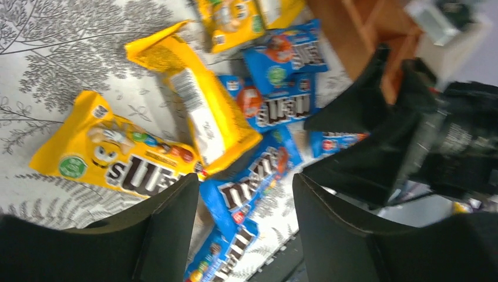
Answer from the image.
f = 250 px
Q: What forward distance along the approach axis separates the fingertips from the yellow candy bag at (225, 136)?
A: 0.065 m more.
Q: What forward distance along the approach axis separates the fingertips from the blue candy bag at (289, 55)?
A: 0.136 m more.
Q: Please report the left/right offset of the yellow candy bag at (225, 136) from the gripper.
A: Looks like 0.019 m to the left.
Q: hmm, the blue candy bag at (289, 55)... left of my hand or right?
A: Hmm, right.
